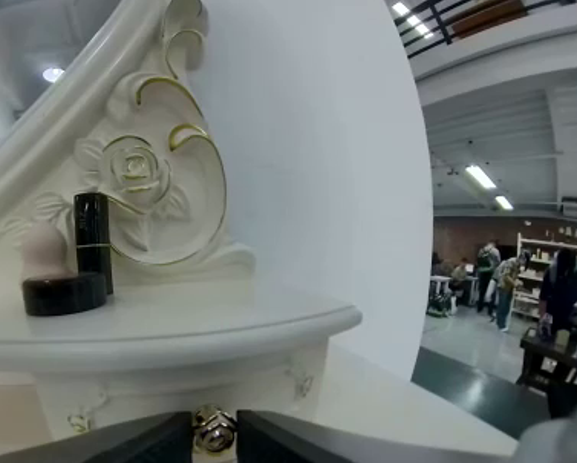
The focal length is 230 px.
How far into the scene is the point @ (155, 397), counting from the camera? I need it in centimetres. Format: JSON
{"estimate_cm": 7.3}
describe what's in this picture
A white ornate furniture piece with a carved rose and gold trim holds a few cosmetic-looking items on its ledge, with people and shelves in a large room in the background.
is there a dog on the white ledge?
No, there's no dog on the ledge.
Looking at this photo, what's the depth of the black tube @ (94, 232)? I need it in centimetres. Format: JSON
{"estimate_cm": 12.2}
How far is the surface at (410, 293) beyond the surface at (276, 209) as seen from the camera? I need it in centimetres. Format: JSON
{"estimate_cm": 19.8}
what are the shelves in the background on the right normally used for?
They're normally used for storing or displaying items.
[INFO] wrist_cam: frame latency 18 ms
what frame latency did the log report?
18 ms
